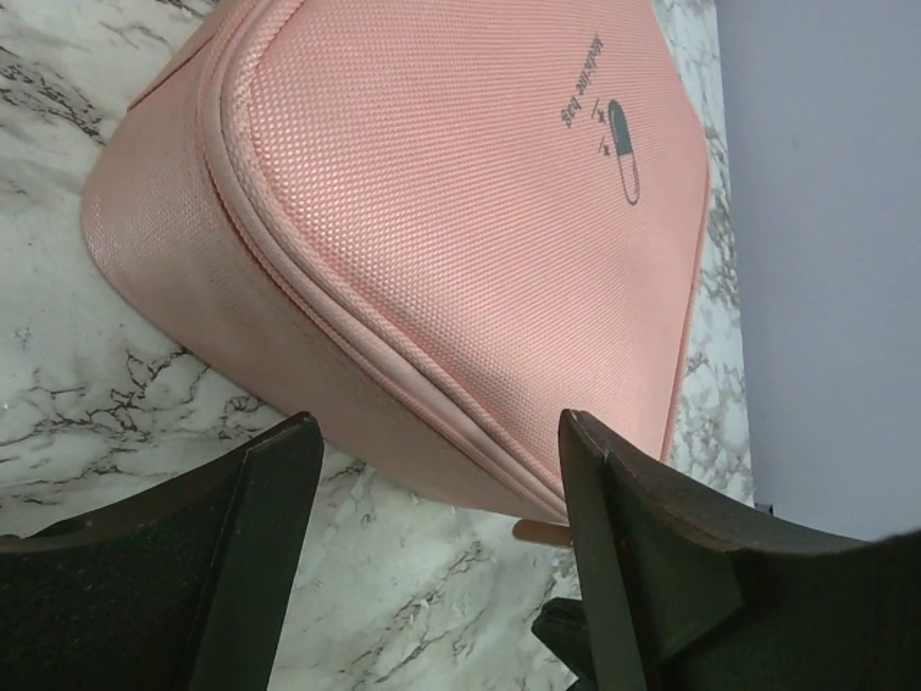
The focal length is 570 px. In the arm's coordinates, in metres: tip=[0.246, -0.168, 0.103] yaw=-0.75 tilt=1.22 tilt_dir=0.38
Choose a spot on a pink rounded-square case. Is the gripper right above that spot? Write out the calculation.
Pink rounded-square case: at (418, 216)
Where the gripper would land: (426, 423)
Gap right in the picture ≈ -0.016 m
Gap up in the picture ≈ 0.051 m
Picture right, in the arm's axes = (cos(yaw), sin(yaw)) = (cos(-0.75), sin(-0.75)) = (0.732, -0.682)
Picture up, in the arm's axes = (-sin(yaw), cos(yaw)) = (0.682, 0.732)
Move = gap right × picture right + gap up × picture up = -0.016 × (0.732, -0.682) + 0.051 × (0.682, 0.732) = (0.023, 0.048) m
New position = tip + move = (0.246, -0.168) + (0.023, 0.048) = (0.269, -0.120) m
Length of the move = √(0.023² + 0.048²) = 0.053 m
Lined up (within 0.02 m)? 0.053 ≥ 0.02, so no
